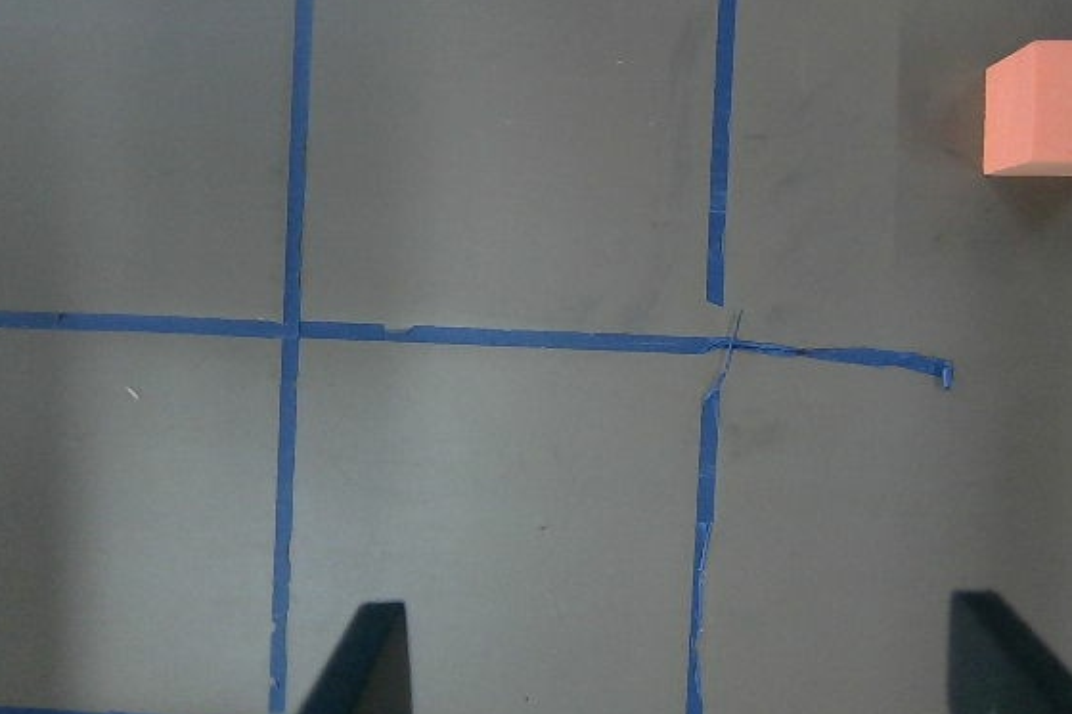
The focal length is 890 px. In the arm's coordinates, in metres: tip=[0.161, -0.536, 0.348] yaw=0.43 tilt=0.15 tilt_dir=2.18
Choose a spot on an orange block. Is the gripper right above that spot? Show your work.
Orange block: pixel (1071, 106)
Spot straight below the gripper: (652, 425)
Error right in the image: about 0.211 m
Error up in the image: about 0.161 m
Image right, in the arm's axes = (cos(yaw), sin(yaw)) = (cos(0.43), sin(0.43)) = (0.909, 0.417)
Image up, in the arm's axes = (-sin(yaw), cos(yaw)) = (-0.417, 0.909)
Move = error right * image right + error up * image up = 0.211 * (0.909, 0.417) + 0.161 * (-0.417, 0.909) = (0.125, 0.234) m
Target = tip + move = (0.161, -0.536) + (0.125, 0.234) = (0.286, -0.302) m
Length of the move = sqrt(0.125^2 + 0.234^2) = 0.265 m
Lined up (within 0.02 m)? 0.265 >= 0.02, so no
